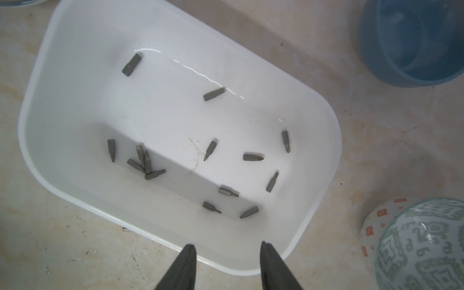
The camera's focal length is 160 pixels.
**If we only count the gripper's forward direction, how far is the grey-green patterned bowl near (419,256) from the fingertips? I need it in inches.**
3

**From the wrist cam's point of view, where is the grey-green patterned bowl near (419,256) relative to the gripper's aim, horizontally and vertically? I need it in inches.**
9 right, 4 down

